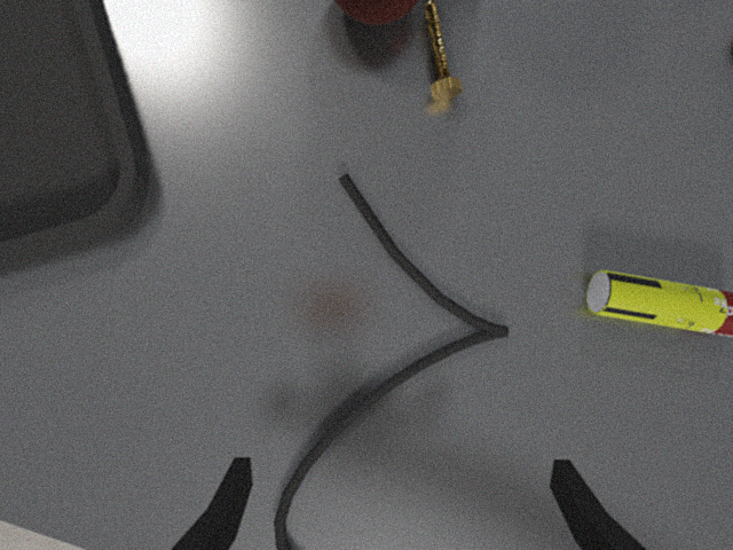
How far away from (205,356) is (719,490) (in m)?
0.256

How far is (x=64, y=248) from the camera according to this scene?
22.1cm

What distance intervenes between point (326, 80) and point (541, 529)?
0.238 m

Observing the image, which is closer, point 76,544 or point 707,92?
point 76,544

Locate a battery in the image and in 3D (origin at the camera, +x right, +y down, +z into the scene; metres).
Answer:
(661, 303), at (0.133, 0.013, 0.220)

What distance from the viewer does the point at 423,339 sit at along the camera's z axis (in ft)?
0.764

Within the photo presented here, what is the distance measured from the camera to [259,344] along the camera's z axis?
0.228 meters

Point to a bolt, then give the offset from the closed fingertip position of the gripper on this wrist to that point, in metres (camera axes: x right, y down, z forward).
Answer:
(440, 59), offset (0.024, -0.162, 0.083)

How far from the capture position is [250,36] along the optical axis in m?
0.236

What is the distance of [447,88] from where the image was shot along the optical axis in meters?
0.227

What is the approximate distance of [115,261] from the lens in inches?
8.88

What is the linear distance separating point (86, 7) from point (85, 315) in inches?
5.38

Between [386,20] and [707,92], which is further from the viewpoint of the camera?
[707,92]

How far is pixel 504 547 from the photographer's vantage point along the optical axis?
22.9cm

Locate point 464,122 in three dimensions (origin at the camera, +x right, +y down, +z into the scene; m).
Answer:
(0.048, -0.075, 0.241)

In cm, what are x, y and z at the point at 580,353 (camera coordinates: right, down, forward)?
(10.4, 3.8, 23.8)

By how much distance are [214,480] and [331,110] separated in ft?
0.595

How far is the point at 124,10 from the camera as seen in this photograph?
23.3 centimetres
